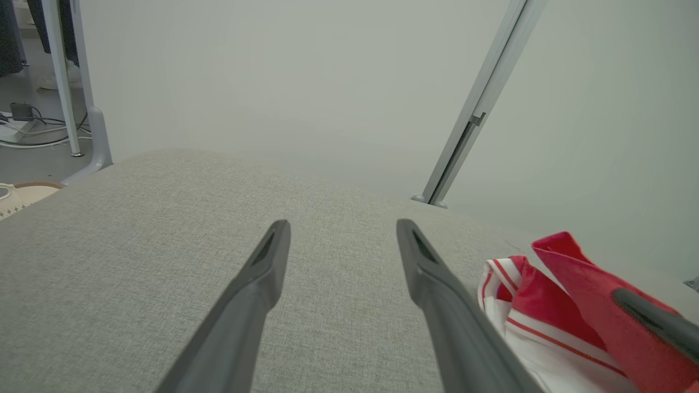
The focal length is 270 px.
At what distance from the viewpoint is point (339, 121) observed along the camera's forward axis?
0.69m

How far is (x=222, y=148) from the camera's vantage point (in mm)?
746

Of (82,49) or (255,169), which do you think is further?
(82,49)

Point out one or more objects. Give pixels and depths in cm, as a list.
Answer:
- garment [552, 311]: 21.3 cm

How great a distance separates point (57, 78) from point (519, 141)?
4.487 feet

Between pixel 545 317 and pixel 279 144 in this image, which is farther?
pixel 279 144

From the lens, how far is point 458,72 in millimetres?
621

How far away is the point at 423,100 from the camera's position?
65.7 centimetres

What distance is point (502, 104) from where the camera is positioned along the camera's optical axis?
2.128 ft

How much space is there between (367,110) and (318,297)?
1.844 ft

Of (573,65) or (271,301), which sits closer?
(271,301)

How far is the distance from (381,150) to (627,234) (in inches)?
32.64

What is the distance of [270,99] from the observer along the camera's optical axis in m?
0.67

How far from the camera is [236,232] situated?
26.4 centimetres

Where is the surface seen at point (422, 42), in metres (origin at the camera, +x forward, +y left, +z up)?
(0.595, -0.164, 0.379)

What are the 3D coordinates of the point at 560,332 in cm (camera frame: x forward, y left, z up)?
(20.7, -16.8, -9.9)

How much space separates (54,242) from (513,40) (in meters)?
0.83

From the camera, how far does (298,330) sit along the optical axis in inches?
7.65
